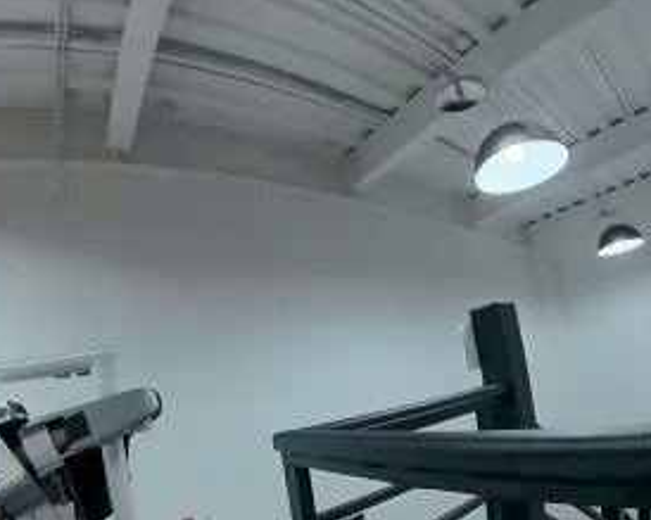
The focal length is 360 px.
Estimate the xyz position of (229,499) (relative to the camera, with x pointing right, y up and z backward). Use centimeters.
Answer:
(-57.7, -140.6, -176.3)

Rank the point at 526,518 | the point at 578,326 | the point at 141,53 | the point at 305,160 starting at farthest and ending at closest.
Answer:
the point at 578,326
the point at 305,160
the point at 141,53
the point at 526,518

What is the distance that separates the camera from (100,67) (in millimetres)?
1897

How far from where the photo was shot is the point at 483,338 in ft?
4.903

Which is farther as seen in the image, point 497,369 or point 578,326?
point 578,326

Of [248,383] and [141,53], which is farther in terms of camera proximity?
[248,383]

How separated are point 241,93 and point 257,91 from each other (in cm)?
11.1

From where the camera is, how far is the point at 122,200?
2108 millimetres

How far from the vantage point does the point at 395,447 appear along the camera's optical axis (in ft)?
1.592

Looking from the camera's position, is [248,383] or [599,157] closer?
[248,383]

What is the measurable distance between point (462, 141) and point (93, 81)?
2940 millimetres

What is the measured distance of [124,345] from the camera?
1808mm

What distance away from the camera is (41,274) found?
5.559ft

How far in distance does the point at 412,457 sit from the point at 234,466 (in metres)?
1.822

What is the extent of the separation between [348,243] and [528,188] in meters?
2.374

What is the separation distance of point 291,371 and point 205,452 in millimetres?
782

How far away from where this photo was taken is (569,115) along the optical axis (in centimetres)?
303.1

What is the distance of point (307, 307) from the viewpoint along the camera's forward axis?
257.8cm

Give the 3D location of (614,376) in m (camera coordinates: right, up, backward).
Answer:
(4.075, -1.357, -4.136)

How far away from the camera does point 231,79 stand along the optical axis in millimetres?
2284

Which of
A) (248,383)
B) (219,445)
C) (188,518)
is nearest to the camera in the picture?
(188,518)

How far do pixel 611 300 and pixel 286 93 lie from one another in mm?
4862

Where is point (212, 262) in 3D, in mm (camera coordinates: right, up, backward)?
(-728, 2, -2299)
